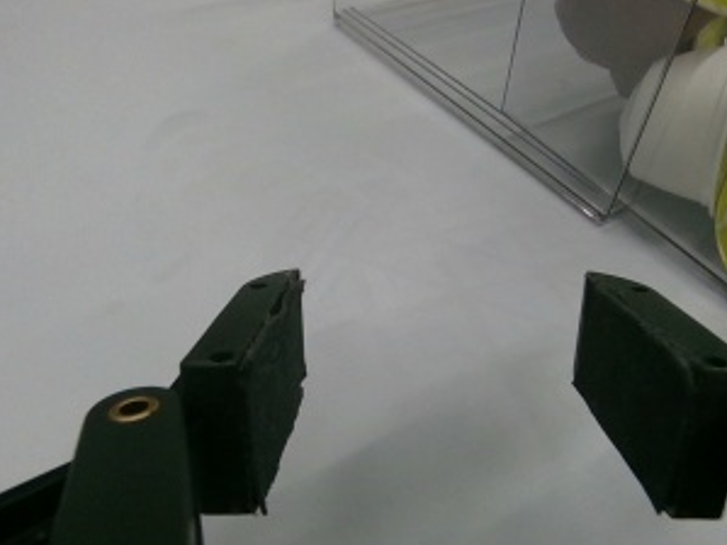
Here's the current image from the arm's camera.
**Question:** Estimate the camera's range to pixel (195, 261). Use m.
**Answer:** About 0.167 metres

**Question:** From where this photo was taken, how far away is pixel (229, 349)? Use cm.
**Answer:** About 7.1 centimetres

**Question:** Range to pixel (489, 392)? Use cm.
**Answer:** About 13.4 centimetres

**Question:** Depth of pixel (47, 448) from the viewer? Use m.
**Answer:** About 0.127 metres

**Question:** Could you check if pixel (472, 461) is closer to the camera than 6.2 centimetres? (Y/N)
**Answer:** N

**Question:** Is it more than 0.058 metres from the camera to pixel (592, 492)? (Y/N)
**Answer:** Y

